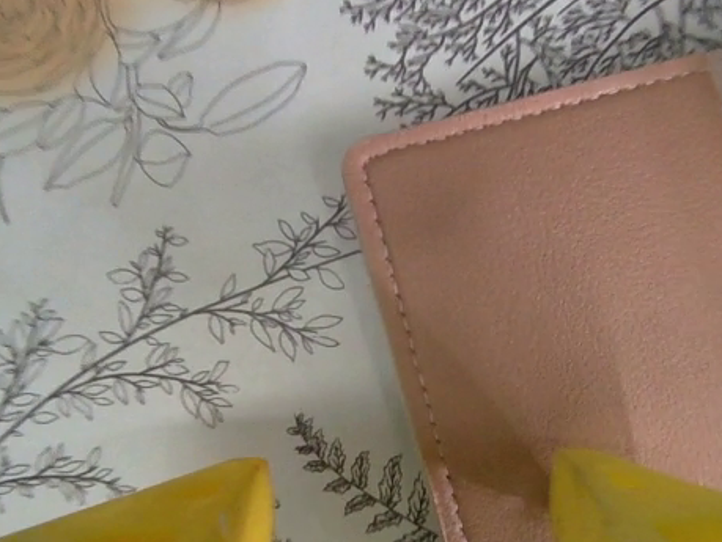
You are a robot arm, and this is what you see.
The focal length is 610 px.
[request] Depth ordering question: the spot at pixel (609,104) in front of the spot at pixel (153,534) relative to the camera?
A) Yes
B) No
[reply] B) No
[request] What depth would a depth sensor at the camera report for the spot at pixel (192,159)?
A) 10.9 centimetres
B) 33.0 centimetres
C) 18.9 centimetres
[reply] A) 10.9 centimetres
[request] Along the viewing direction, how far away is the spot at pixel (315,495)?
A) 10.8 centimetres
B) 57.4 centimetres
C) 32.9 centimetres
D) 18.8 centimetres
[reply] A) 10.8 centimetres
